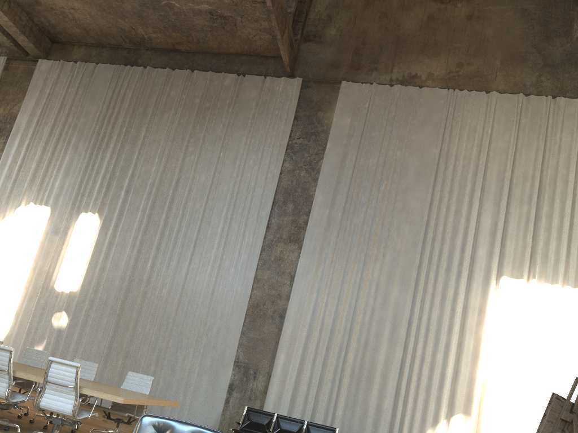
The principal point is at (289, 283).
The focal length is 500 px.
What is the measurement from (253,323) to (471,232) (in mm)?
5034

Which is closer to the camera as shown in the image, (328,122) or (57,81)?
(328,122)

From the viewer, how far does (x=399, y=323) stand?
400 inches

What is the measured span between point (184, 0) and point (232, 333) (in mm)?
7737

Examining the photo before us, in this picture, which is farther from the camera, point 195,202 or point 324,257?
point 195,202

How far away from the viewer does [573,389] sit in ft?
9.50

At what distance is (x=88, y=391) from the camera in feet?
18.8

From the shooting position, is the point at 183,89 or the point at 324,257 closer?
the point at 324,257

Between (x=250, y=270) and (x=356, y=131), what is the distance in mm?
4049

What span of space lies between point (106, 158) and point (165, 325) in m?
4.75

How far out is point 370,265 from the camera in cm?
1061

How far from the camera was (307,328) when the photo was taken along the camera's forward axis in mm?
10557

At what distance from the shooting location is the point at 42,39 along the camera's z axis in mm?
13877

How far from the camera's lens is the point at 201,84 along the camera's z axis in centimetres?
1265

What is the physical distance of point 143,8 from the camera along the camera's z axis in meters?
12.0

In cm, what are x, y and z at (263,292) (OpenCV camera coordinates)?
(-56, 21, 1106)

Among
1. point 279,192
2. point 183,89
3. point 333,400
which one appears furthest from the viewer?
point 183,89

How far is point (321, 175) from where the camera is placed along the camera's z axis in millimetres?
11371

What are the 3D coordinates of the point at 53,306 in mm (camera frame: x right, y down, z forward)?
(-5599, 547, 11815)

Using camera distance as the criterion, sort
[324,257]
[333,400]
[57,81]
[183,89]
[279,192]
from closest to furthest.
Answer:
[333,400], [324,257], [279,192], [183,89], [57,81]

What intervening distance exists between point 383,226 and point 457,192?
68.4 inches

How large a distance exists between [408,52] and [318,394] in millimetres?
8377

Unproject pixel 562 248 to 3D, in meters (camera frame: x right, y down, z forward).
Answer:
(5.48, -0.70, 9.94)
